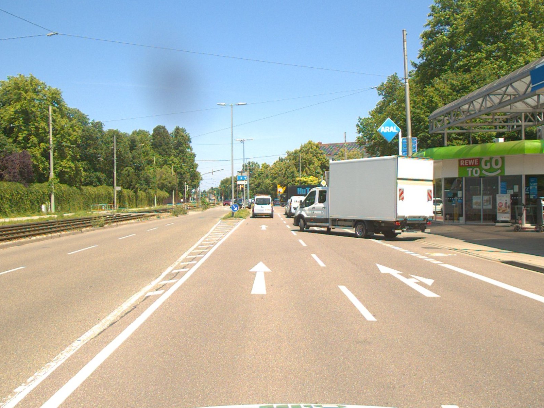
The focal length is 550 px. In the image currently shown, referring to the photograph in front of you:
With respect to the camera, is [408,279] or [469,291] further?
[408,279]

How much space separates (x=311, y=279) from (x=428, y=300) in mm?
2772

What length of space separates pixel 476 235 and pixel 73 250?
15337mm

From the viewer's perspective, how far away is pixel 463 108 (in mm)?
29739

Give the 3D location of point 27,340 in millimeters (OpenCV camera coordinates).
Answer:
(-2735, 1452, 6151)

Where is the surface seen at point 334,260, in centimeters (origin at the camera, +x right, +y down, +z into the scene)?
(164, 142, 1444)

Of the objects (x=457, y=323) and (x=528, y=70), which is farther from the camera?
(x=528, y=70)

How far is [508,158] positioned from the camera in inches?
1079

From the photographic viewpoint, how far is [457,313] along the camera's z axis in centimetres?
769

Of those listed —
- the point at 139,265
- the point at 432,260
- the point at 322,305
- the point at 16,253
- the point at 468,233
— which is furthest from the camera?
the point at 468,233

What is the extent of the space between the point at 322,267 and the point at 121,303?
5.72 m

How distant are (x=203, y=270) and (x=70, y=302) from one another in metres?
4.11

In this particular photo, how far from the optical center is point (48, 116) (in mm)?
61644

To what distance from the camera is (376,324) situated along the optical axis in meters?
6.99

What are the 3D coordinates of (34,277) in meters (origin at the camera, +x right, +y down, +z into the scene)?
(-4.90, 1.45, 11.33)

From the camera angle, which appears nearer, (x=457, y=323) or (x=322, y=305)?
(x=457, y=323)

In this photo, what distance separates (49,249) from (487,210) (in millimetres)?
25972

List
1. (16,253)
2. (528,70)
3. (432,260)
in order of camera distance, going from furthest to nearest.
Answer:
(528,70), (16,253), (432,260)

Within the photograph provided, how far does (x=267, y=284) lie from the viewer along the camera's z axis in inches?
406

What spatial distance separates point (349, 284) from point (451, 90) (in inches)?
1754

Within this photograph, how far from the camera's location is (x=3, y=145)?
52.0 meters

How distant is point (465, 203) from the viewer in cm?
3230

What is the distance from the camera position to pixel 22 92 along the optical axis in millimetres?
62070
